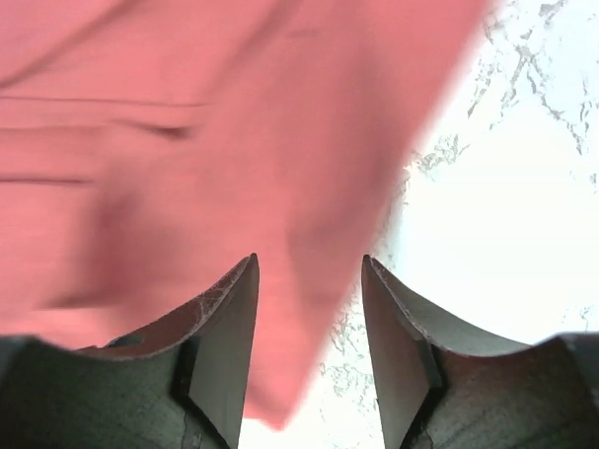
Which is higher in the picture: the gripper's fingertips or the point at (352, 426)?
the gripper's fingertips
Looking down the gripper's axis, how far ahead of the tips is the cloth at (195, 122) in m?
0.081 m
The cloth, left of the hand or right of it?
left
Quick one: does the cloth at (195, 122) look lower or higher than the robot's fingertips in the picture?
higher
